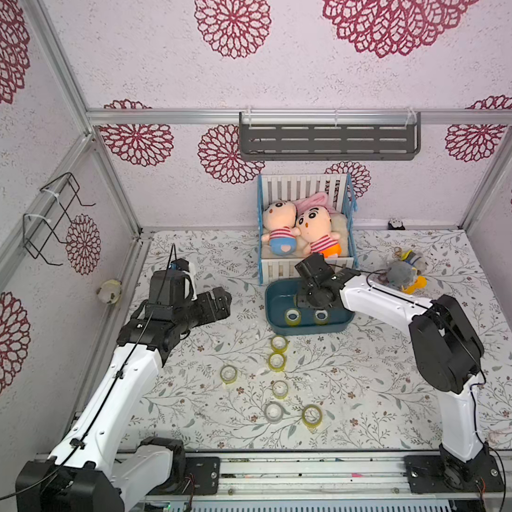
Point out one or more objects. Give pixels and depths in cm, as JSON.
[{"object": "tape roll", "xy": [312, 414], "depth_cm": 83.9}, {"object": "tape roll", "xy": [292, 316], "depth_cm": 100.4}, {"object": "pale tape roll", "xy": [274, 410], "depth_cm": 84.6}, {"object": "plush doll orange shorts", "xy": [313, 226], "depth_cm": 104.4}, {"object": "tape roll", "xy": [228, 373], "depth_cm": 90.5}, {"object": "tape roll", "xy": [280, 387], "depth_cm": 88.0}]
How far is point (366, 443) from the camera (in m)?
0.801
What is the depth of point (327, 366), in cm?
92.1
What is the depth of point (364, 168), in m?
1.117
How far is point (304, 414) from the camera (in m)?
0.831
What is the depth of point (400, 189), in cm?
117.5
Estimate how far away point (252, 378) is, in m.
0.902
